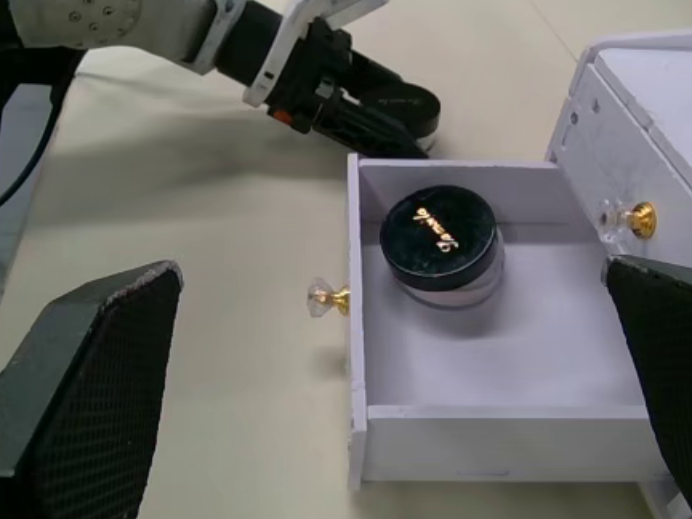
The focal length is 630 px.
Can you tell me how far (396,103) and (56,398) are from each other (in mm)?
343

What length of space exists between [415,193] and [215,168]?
0.133 meters

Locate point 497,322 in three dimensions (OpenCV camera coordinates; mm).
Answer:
(73, 30, 305)

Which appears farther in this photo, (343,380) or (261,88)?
(261,88)

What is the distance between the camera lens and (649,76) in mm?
248

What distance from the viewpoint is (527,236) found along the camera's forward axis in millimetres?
328

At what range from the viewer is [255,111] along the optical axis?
16.10 inches

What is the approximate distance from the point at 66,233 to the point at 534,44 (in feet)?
1.294

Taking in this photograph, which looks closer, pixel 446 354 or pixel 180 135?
pixel 446 354

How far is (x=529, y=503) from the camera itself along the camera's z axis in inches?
9.81

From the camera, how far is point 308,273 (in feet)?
1.044

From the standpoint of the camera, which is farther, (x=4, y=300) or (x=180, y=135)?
(x=180, y=135)

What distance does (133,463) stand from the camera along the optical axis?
0.079 m

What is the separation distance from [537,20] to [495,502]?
17.52 inches

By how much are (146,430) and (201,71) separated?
1.000 feet

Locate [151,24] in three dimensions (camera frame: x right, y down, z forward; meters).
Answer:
(-0.103, -0.124, 0.325)

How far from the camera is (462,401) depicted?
0.276m

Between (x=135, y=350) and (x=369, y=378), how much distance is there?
0.207 meters

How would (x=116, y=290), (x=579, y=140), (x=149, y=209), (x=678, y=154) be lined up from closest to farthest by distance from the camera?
(x=116, y=290), (x=678, y=154), (x=579, y=140), (x=149, y=209)

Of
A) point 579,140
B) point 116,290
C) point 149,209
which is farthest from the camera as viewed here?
point 149,209

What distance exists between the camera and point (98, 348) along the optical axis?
0.071 metres

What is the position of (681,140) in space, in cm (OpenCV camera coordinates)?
(11.8, -4.2, 21.8)

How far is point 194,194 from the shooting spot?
13.83 inches
